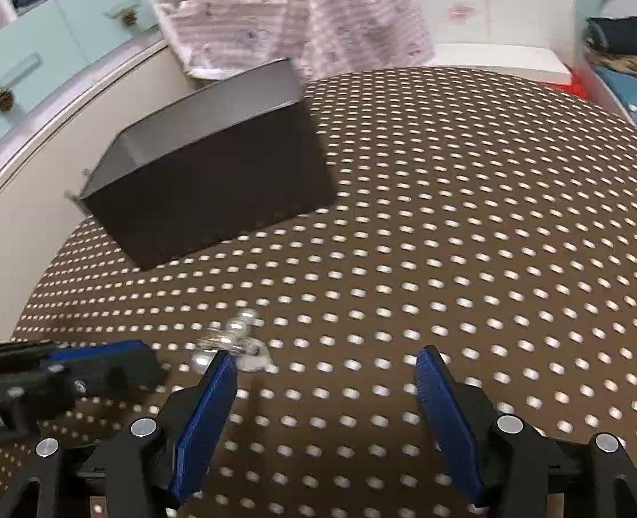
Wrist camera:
Which one is more in the foreground, pixel [205, 232] or pixel [53, 123]?

Pixel [205, 232].

Looking at this photo, what's the depth of pixel [144, 361]? Report lengths in m.

0.143 m.

Which is more close to camera, pixel [615, 244] or pixel [458, 504]?

Pixel [458, 504].

What's the z-distance of pixel [498, 172] from the camera? Report lengths in m.

0.186 m.

Guess how far pixel [32, 344] is from the lens. Report lengths in m.

0.149 m.

Calculate the distance from pixel [458, 504] to pixel [144, 361]. Report lengths in m.

0.142 m.

Can you measure pixel [205, 232] to pixel [498, 172]? Report lengths in m.

0.178 m.

